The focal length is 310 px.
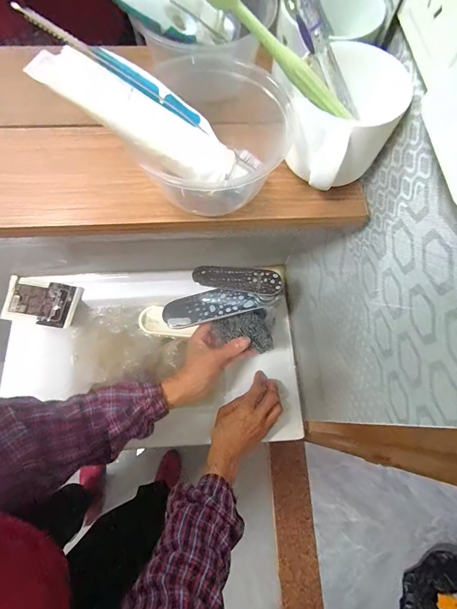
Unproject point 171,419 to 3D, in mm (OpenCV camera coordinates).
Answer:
(-94, 190, 509)

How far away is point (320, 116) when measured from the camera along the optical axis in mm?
198

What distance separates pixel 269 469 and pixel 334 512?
0.862ft

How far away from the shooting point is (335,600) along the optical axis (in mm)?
998

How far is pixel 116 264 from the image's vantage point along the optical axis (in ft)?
1.89

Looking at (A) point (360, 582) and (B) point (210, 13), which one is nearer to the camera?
(B) point (210, 13)

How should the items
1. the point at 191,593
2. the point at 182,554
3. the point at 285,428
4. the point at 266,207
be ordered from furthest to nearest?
the point at 285,428, the point at 182,554, the point at 191,593, the point at 266,207

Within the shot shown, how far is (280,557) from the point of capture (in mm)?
1038

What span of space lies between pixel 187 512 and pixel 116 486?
879mm

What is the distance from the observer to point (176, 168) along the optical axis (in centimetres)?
19.9

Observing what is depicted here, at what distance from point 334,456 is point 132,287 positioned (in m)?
1.07

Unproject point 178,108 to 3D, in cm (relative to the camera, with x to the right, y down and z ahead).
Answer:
(-3.4, -13.4, 20.9)

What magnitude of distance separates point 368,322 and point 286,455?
1056 mm

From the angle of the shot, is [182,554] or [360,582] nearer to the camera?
[182,554]

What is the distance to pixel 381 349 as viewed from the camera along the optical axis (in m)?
0.27

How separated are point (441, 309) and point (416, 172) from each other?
9.5 centimetres

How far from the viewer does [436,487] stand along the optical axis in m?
1.10

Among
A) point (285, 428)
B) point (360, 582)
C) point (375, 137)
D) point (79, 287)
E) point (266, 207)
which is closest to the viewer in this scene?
point (375, 137)

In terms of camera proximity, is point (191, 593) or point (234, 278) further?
point (234, 278)

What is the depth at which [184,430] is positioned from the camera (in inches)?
19.58

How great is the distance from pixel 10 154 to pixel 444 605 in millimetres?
1490

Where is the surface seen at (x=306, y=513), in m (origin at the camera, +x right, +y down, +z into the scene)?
(0.270, 0.724, 1.068)

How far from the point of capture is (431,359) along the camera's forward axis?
0.21 m
